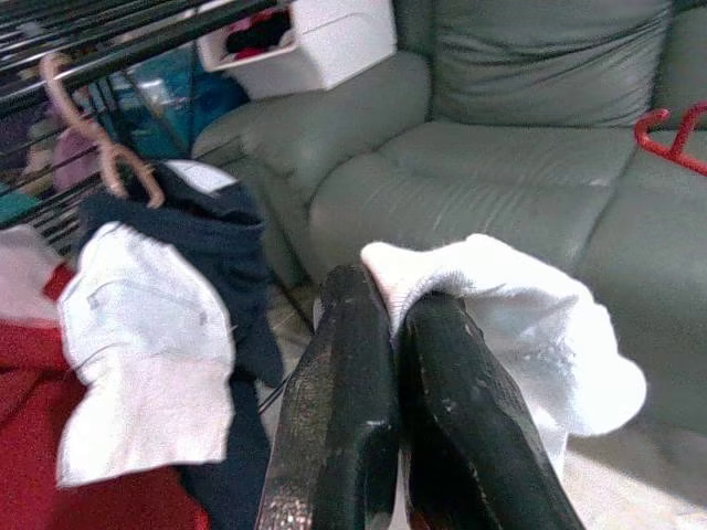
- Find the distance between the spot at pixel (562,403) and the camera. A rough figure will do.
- 9 centimeters
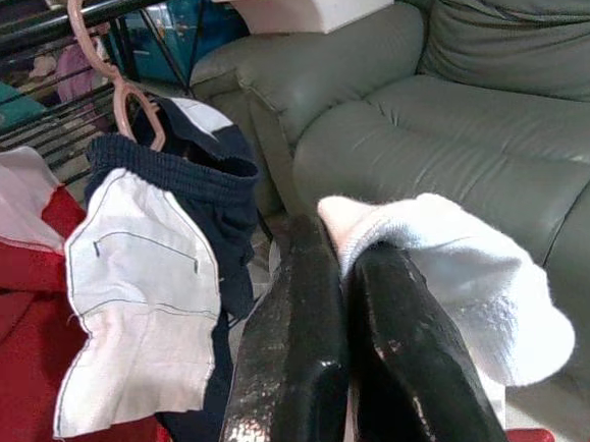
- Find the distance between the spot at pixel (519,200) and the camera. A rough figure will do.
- 65 centimeters
